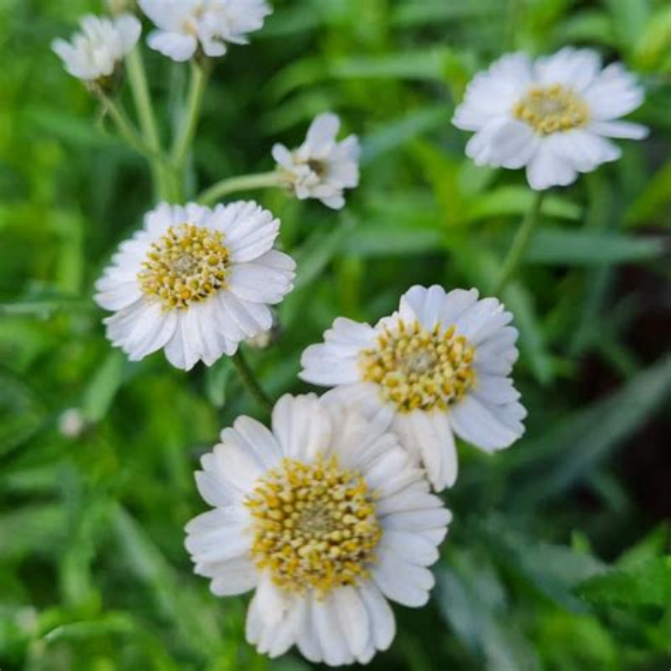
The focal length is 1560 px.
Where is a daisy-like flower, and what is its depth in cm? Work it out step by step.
Location: (316, 530)
Edges: (273, 411), (373, 654)
Size in pixels = sqrt((373 - 273)^2 + (654 - 411)^2) = 263 px
Real size ≈ 1.7 cm
Distance from the camera = focal length * real size / size in pixels = 1560 * 1.7 / 263 = 10.1 cm
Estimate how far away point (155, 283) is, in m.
0.111
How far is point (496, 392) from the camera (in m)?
0.106
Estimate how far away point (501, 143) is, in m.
0.117
